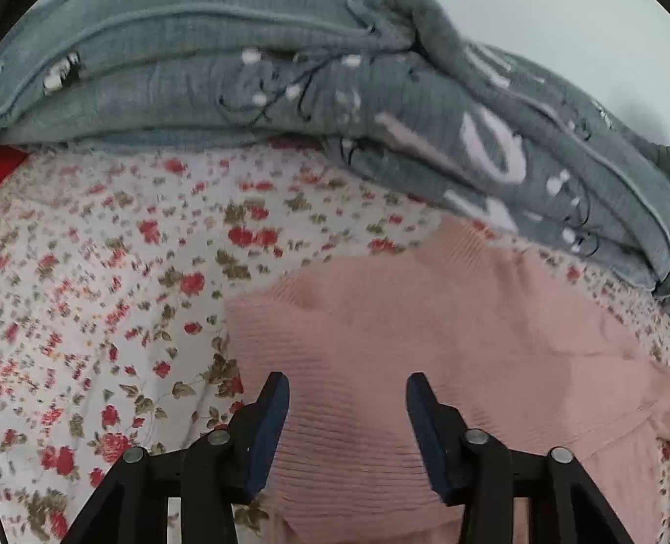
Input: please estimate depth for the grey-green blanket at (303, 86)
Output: Around 25.3 cm.
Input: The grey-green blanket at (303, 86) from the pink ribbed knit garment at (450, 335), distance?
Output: Around 25.9 cm.
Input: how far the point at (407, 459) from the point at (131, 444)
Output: Around 14.8 cm.
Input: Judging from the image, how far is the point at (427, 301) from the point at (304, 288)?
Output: Around 9.1 cm.
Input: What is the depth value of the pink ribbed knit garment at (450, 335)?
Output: Around 20.1 cm.
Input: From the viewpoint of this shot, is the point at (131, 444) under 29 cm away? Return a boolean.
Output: True
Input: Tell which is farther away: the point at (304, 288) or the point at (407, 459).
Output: The point at (304, 288).
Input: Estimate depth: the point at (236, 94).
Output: Around 25.6 cm.
